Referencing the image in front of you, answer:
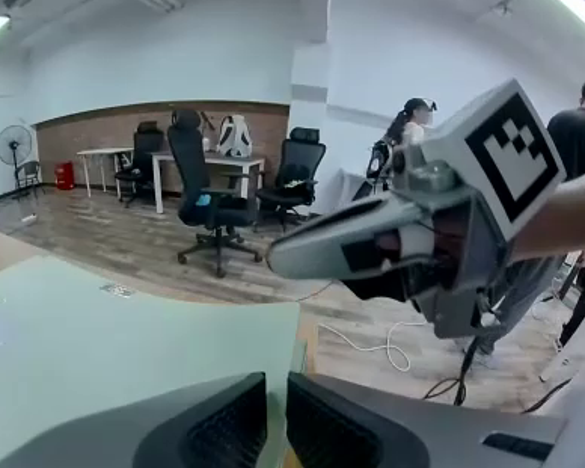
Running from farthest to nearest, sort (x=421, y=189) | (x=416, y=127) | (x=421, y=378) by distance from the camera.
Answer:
(x=416, y=127) → (x=421, y=378) → (x=421, y=189)

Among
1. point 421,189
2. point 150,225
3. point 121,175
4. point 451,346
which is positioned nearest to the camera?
point 421,189

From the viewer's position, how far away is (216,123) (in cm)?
298.6

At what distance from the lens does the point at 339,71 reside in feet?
8.163

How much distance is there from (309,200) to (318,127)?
101.3 cm

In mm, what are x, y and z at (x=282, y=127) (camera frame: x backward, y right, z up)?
(-2969, -121, 1441)

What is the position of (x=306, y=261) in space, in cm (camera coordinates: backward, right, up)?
(-14.8, 0.9, -1.8)

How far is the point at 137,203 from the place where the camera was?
3038 mm

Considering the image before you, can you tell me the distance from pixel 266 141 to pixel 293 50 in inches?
48.09

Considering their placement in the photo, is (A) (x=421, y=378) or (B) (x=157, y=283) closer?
(A) (x=421, y=378)

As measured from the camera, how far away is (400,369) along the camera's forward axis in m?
1.094

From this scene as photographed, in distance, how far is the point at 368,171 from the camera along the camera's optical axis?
91.21 inches

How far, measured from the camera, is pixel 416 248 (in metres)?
0.128

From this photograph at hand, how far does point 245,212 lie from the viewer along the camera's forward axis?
170.2 cm

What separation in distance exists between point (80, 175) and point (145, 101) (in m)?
2.326

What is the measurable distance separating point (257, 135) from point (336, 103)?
3.685 ft

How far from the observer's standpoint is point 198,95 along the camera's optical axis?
2.797 meters

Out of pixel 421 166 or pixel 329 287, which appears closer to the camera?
pixel 421 166

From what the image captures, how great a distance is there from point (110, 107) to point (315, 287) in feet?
14.044

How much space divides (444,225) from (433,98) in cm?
335.0

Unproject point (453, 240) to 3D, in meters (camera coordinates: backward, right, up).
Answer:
(-0.117, 0.092, -0.002)

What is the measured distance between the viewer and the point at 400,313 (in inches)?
61.69

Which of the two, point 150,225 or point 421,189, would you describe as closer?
point 421,189
